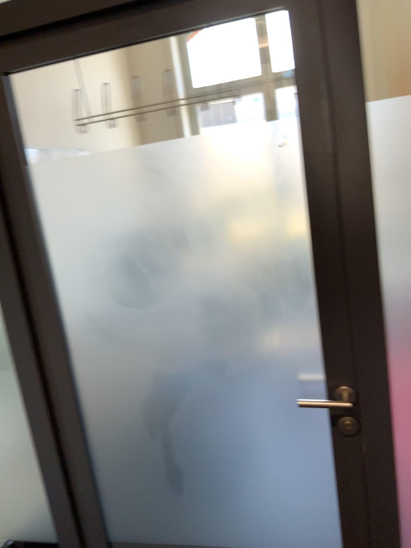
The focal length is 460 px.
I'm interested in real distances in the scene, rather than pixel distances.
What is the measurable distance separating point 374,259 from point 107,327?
76 centimetres

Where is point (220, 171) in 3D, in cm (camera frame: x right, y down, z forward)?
(4, -25, 119)

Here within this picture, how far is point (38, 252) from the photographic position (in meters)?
1.32

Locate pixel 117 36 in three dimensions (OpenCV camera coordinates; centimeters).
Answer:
(-22, -59, 117)

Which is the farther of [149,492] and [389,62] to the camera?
[389,62]

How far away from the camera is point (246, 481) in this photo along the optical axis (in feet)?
4.47

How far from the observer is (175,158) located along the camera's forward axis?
120cm

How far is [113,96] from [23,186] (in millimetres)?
3322

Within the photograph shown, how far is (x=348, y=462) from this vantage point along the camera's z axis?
49.3 inches

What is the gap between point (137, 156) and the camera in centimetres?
124

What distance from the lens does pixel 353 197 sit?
108cm

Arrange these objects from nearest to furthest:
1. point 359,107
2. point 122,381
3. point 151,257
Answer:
1. point 359,107
2. point 151,257
3. point 122,381

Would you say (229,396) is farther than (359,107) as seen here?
Yes

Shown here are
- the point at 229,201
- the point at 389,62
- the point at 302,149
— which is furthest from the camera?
the point at 389,62

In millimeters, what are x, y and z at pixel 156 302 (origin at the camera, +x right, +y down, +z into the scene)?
(-137, 96, 1302)

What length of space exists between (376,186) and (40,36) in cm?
93

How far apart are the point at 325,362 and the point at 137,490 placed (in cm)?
74

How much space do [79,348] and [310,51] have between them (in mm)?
1024

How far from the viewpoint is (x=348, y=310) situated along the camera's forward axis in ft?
3.77

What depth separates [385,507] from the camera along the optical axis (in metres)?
1.22

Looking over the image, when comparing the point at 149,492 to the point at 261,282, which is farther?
the point at 149,492

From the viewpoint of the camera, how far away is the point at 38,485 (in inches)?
60.1

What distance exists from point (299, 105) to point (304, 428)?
0.86 meters
